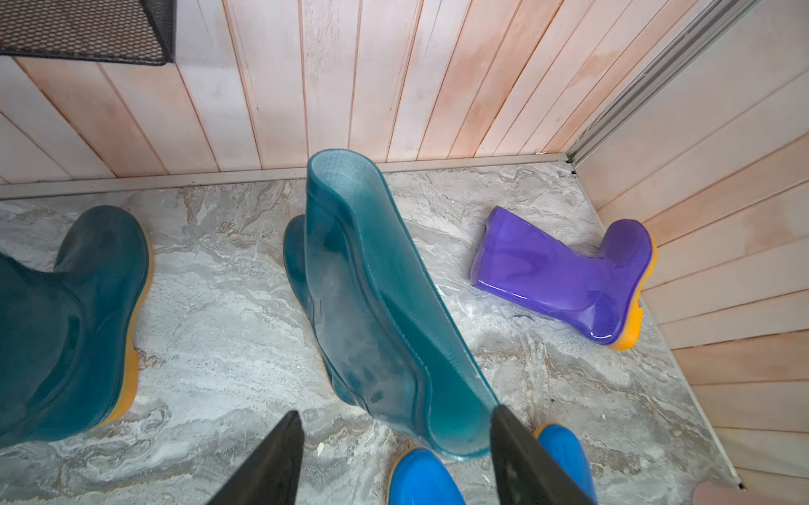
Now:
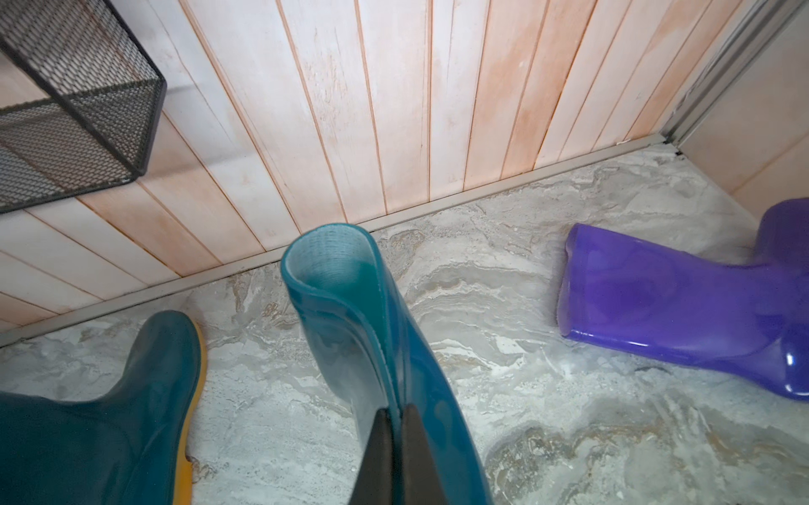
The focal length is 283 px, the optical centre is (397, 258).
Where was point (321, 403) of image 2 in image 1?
[273, 314]
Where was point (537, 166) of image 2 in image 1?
[477, 155]
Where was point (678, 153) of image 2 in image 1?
[573, 172]
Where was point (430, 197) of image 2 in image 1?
[387, 158]
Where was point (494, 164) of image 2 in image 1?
[445, 144]
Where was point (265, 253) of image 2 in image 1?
[220, 173]
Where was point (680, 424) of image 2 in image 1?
[532, 352]
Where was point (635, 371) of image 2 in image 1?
[513, 317]
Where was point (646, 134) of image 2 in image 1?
[556, 152]
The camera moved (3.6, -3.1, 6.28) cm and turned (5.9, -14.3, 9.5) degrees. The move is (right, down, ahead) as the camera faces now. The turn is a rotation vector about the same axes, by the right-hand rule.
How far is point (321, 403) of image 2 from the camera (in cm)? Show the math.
Match in image 1: (273, 314)
Lens distortion: small, but non-square pixels can throw off triangulation
Depth ≈ 33.0 cm
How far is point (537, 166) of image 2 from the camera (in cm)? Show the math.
Match in image 1: (477, 155)
Lens distortion: small
Without the rotation = (477, 155) rotated by (-5.9, 14.3, -9.5) degrees = (538, 160)
Disparity in y = 160 - 166 = -6 px, too small to triangulate
Depth ≈ 49.2 cm
